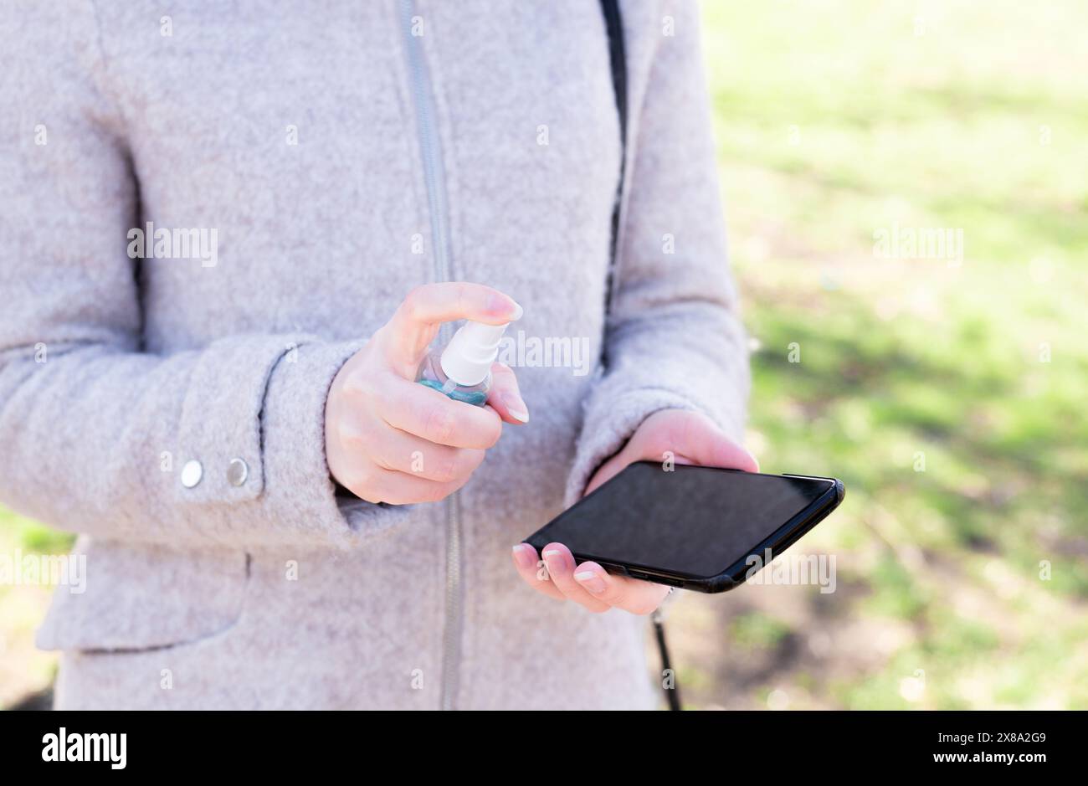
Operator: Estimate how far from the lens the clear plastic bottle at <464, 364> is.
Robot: Roughly 27.1 inches.
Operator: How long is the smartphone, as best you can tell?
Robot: 5.8 inches end to end.
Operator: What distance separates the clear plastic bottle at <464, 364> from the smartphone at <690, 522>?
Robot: About 5.7 inches, straight-line.
